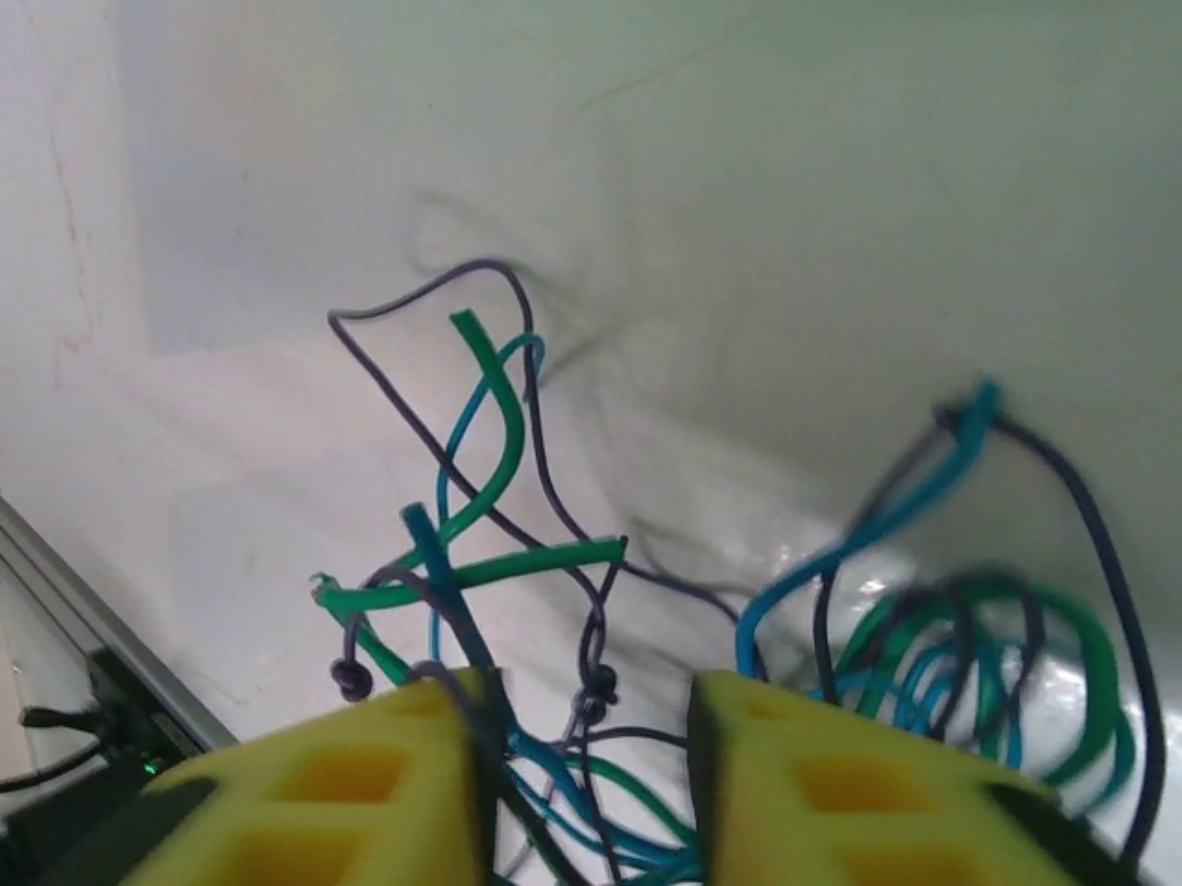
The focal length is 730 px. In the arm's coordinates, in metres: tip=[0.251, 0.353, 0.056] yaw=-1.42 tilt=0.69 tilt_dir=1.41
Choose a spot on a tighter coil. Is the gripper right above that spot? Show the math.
Tighter coil: at (961, 665)
Spot straight below the gripper: (753, 580)
Offset right in the image ≈ 0.034 m
Offset up in the image ≈ -0.002 m
Image right, in the arm's axes = (cos(yaw), sin(yaw)) = (cos(-1.42), sin(-1.42)) = (0.150, -0.989)
Image up, in the arm's axes = (-sin(yaw), cos(yaw)) = (0.989, 0.150)
Move = offset right × image right + offset up × image up = 0.034 × (0.150, -0.989) + (-0.002) × (0.989, 0.150) = (0.003, -0.034) m
Target = tip + move = (0.251, 0.353) + (0.003, -0.034) = (0.254, 0.319) m
Distance to move = √(0.003² + (-0.034)²) = 0.034 m
Lined up (within 0.02 m)? 0.034 ≥ 0.02, so no
